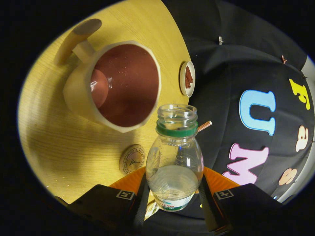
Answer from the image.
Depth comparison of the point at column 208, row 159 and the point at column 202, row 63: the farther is the point at column 202, row 63.
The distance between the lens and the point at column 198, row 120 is 61.0 cm.
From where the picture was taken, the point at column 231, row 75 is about 57.0 cm away.
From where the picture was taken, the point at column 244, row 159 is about 41.7 cm away.
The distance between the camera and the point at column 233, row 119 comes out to 50.6 cm.
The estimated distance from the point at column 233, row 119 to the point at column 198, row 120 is 22.0 cm.
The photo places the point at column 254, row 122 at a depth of 43.5 cm.
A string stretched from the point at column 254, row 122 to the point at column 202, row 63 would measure 64.0 cm.
